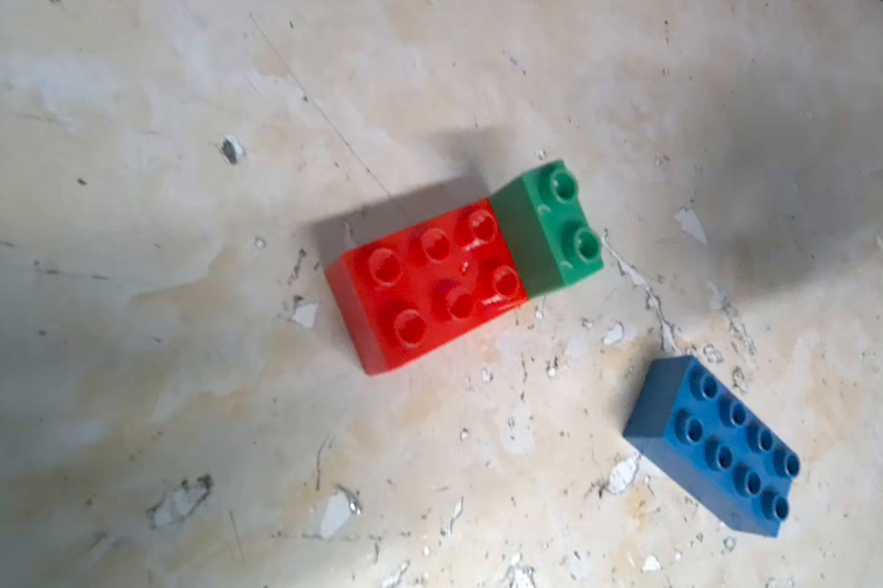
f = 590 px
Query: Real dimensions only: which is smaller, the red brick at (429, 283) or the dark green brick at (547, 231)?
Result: the dark green brick
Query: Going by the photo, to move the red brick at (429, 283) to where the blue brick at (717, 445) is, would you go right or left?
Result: right
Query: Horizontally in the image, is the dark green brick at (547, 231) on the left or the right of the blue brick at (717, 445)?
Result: left
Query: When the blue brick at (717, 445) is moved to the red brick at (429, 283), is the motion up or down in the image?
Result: up
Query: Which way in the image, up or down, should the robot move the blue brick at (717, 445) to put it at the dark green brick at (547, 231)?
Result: up
